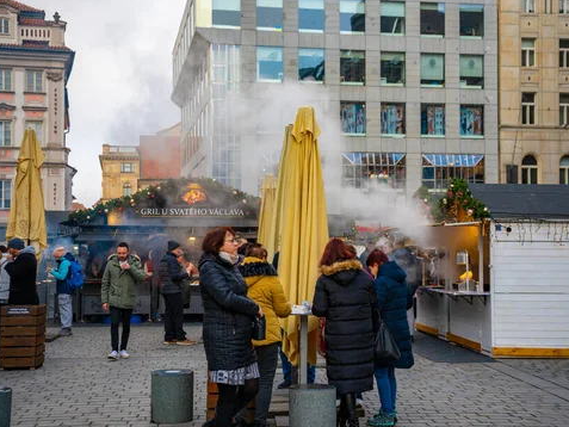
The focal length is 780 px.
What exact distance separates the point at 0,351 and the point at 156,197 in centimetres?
1143

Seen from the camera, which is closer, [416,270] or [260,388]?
[260,388]

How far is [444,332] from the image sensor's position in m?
16.0

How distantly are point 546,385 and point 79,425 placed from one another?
6.14 metres

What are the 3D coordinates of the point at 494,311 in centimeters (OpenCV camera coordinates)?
(354, 166, 1303)

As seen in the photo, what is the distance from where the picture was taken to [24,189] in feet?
47.3

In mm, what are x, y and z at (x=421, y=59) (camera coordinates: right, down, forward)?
(7471, -8413, 42053)

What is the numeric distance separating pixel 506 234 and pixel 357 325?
6445mm

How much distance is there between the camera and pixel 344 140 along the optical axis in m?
41.4

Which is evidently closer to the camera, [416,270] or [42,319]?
[42,319]

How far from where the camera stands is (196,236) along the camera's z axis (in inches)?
929

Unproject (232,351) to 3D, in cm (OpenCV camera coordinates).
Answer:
(-45, 117, 664)

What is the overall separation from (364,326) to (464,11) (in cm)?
3803

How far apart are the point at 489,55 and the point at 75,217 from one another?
27562 mm

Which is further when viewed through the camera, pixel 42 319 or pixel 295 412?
pixel 42 319

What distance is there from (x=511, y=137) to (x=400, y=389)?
111 feet

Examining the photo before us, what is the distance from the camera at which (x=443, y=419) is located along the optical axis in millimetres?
8355

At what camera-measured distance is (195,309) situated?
1978 cm

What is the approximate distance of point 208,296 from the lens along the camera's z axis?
6742 mm

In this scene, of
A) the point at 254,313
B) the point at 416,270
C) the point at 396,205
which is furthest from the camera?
the point at 396,205

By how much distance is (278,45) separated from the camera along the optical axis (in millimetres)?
40740

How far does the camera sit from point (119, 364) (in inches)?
489

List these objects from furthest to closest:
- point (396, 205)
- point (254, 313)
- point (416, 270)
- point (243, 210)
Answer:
point (396, 205)
point (243, 210)
point (416, 270)
point (254, 313)
